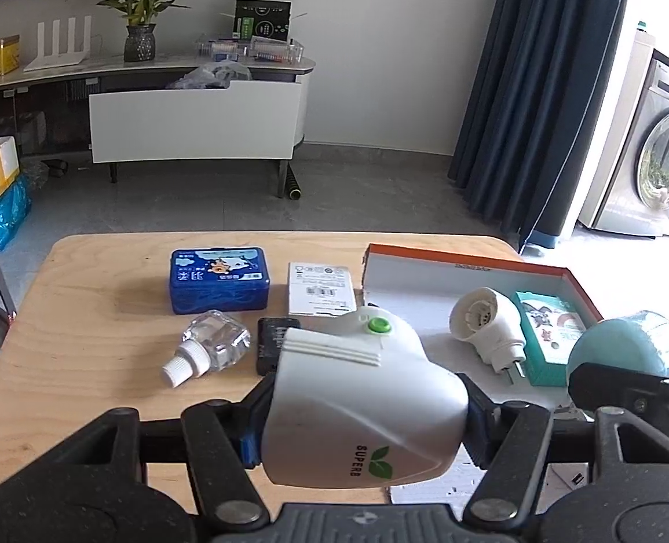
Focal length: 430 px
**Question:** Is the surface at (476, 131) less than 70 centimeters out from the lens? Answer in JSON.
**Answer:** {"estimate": false}

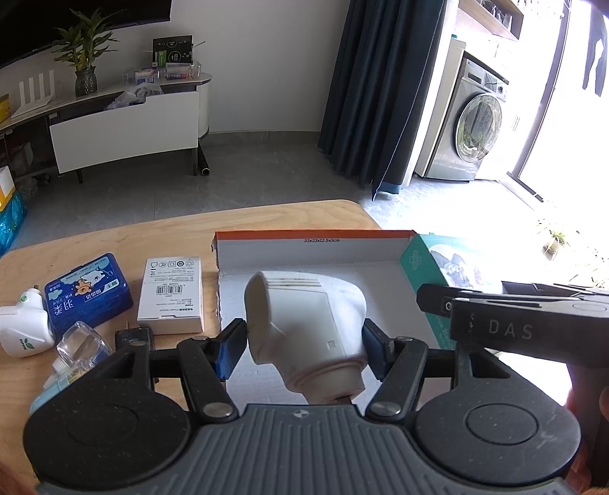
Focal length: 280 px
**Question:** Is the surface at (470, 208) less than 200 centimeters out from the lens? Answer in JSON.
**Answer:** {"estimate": true}

